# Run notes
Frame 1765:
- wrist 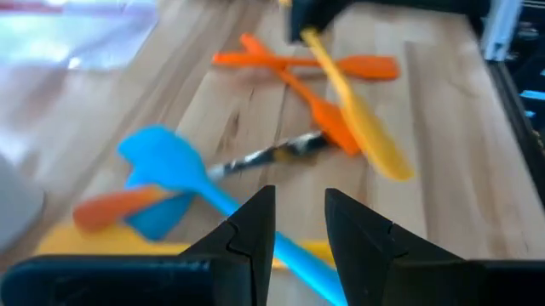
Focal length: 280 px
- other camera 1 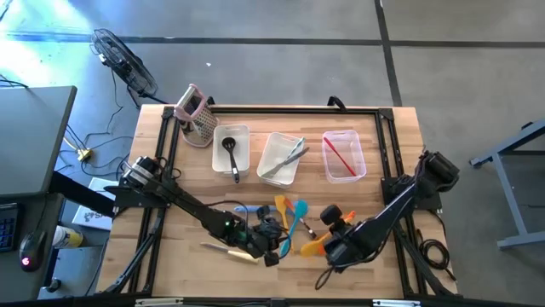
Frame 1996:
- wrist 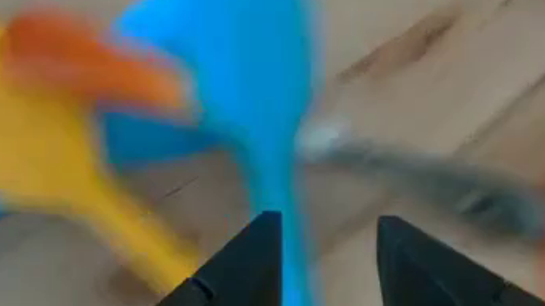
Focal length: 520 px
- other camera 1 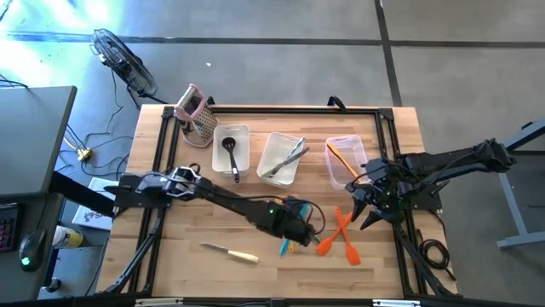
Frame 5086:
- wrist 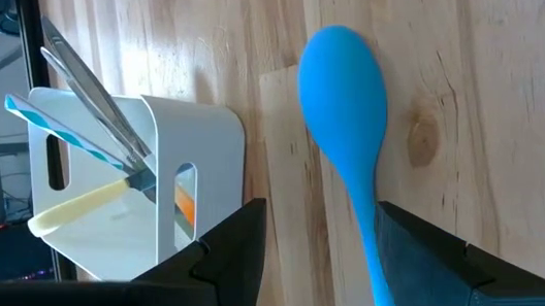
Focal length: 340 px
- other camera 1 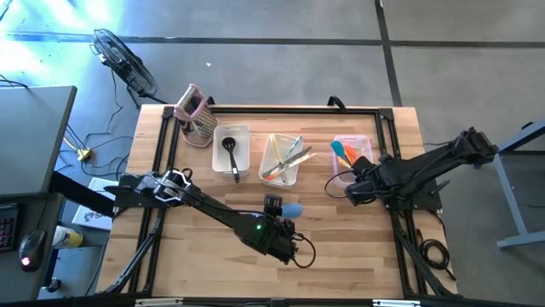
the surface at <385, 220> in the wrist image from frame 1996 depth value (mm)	102
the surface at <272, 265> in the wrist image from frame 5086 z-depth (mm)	252
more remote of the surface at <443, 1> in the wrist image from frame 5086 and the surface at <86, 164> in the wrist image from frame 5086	surface at <86, 164> in the wrist image from frame 5086
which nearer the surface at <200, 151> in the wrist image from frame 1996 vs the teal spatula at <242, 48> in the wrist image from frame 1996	teal spatula at <242, 48> in the wrist image from frame 1996
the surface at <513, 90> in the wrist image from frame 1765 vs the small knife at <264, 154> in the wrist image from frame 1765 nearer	small knife at <264, 154> in the wrist image from frame 1765
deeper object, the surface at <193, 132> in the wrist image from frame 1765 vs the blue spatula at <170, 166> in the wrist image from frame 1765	surface at <193, 132> in the wrist image from frame 1765
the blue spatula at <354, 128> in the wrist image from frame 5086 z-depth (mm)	194
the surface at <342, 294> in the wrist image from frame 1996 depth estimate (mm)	184
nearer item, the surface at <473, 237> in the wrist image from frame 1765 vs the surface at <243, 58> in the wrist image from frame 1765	surface at <473, 237> in the wrist image from frame 1765
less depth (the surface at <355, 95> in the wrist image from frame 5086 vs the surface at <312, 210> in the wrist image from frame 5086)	surface at <355, 95> in the wrist image from frame 5086
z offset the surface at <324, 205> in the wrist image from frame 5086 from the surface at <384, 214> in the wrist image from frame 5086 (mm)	127
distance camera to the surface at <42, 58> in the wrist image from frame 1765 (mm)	312
